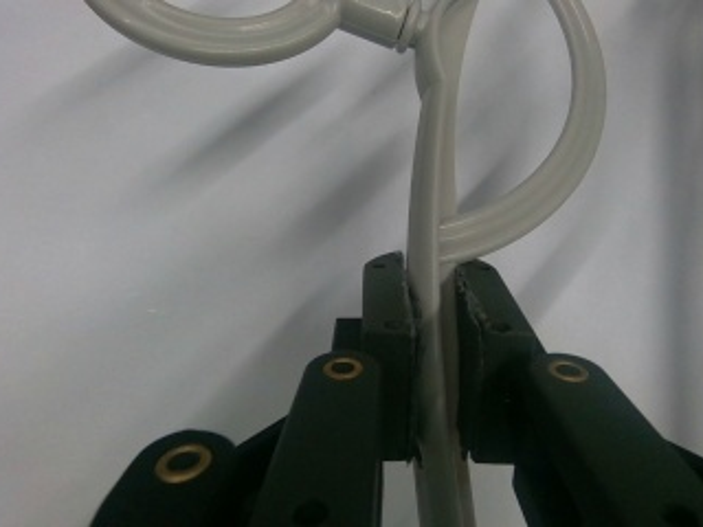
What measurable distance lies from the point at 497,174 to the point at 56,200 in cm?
14.5

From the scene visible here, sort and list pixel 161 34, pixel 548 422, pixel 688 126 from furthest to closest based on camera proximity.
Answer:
pixel 688 126
pixel 161 34
pixel 548 422

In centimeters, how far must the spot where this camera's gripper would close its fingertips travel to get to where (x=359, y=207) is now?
5.2

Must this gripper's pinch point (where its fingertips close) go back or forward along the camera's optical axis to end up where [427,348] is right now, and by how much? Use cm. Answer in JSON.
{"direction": "back", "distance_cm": 2.7}

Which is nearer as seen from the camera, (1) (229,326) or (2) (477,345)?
(2) (477,345)

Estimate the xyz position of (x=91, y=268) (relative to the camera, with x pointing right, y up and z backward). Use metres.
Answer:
(-0.078, -0.002, -0.149)

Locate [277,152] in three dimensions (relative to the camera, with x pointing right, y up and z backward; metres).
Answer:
(-0.025, 0.038, -0.165)

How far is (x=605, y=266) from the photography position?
0.145 m

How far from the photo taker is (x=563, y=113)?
6.70 inches

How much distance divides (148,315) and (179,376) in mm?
21

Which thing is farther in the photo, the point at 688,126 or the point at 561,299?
the point at 688,126

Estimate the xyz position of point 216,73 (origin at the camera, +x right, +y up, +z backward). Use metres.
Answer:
(-0.050, 0.071, -0.180)

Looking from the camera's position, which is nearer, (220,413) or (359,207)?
(220,413)

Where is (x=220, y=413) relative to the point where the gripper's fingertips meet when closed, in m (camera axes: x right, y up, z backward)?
(-0.052, -0.033, -0.018)

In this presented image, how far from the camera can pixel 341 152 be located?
16.5 centimetres

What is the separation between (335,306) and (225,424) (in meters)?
0.044

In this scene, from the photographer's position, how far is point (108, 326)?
14.2 cm

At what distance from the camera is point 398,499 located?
0.336ft

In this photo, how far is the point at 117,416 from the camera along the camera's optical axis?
13.1 cm

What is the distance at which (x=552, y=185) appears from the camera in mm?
96

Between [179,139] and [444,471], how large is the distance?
0.140 m

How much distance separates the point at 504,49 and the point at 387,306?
0.147m

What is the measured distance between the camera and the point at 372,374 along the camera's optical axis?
68 mm

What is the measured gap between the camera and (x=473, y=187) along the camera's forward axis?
6.21 inches

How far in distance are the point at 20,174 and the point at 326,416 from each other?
155 millimetres

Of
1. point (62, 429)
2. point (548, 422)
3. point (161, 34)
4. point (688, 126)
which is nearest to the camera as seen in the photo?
point (548, 422)

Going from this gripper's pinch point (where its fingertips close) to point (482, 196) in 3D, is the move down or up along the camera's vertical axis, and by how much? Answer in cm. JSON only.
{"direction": "up", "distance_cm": 3.0}
